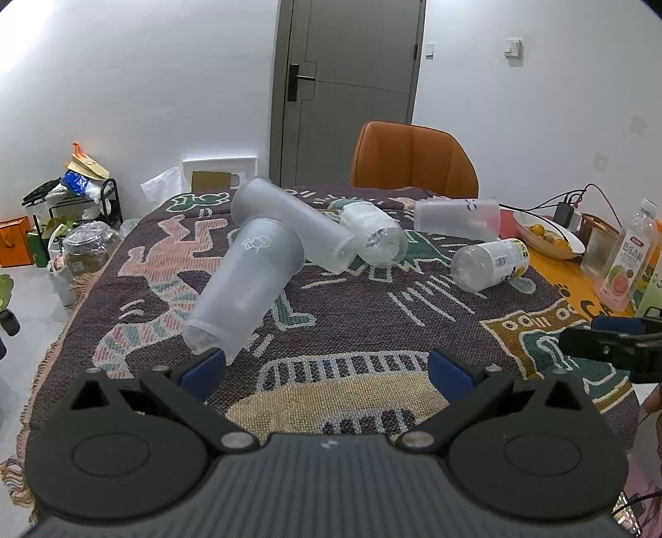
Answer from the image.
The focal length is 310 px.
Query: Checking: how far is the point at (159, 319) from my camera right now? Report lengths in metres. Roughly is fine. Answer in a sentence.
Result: As far as I can tell, the point at (159, 319) is 0.28 m from the camera.
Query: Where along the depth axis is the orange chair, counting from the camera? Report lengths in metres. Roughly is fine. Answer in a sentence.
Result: Along the camera's viewing axis, the orange chair is 0.93 m out.
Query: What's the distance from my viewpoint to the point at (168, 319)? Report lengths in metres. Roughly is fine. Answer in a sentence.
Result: In this image, the depth of the point at (168, 319) is roughly 0.29 m.
